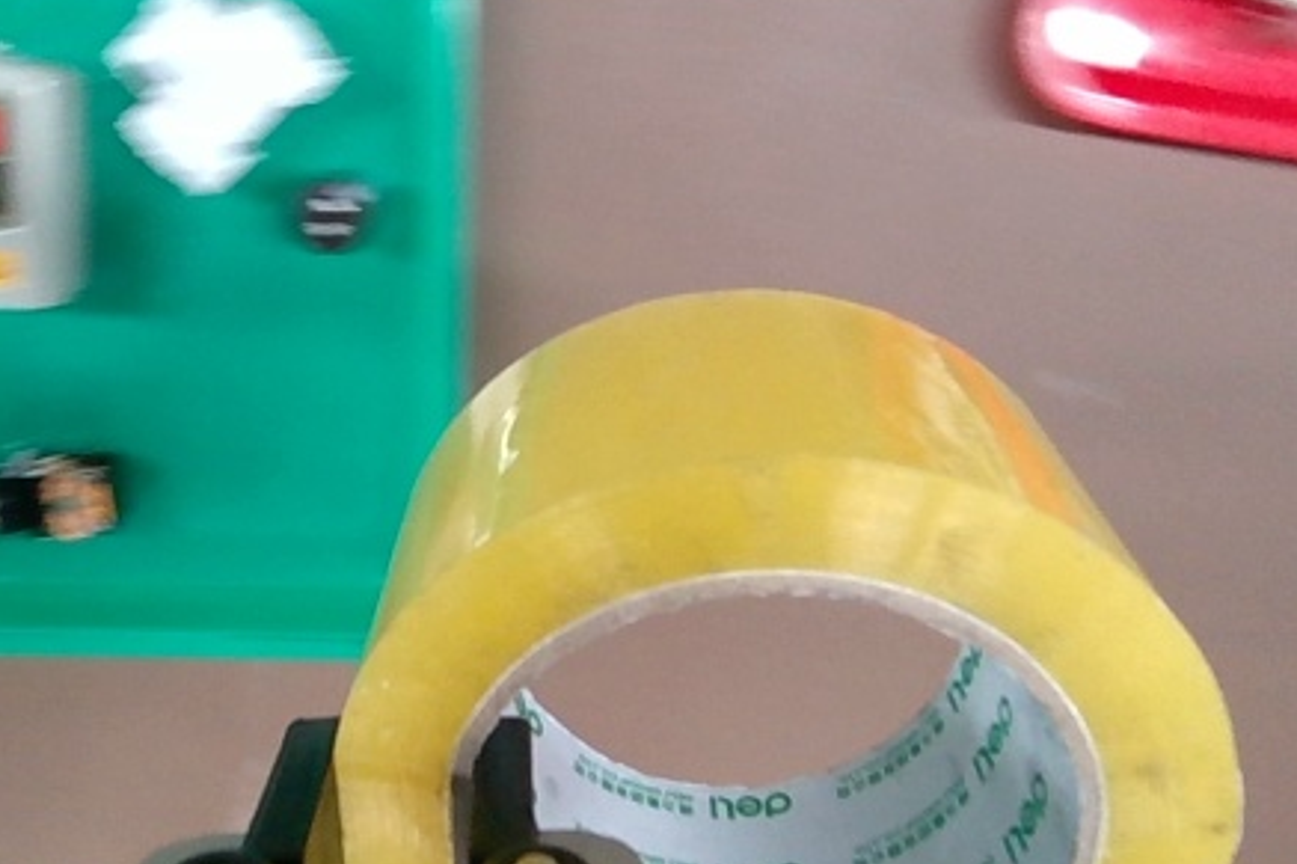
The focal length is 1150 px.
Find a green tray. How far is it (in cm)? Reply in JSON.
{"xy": [271, 381], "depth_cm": 52.6}
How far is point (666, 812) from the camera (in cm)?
19.4
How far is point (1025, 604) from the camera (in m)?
0.122
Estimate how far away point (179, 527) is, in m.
0.543
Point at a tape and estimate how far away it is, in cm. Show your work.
Pixel: (731, 440)
Endpoints: (376, 631), (1217, 688)
Span in the image = √((1217 - 376)² + (688 - 631)²) = 843 px
Real span ≈ 9.3 cm
Depth = focal length × real span / span in the image = 1150 × 9.3 / 843 = 12.7 cm
